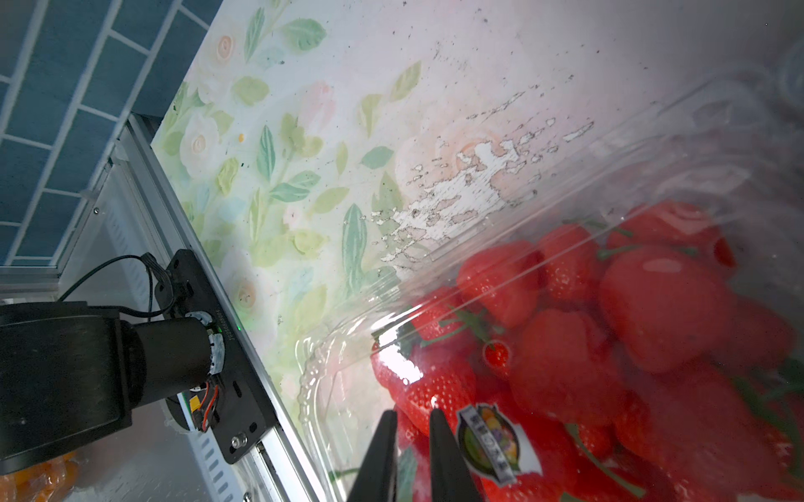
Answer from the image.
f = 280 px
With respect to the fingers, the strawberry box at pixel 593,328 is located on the right.
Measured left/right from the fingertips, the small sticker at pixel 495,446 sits 0.028 m right.
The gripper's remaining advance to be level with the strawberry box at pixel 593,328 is 0.029 m.
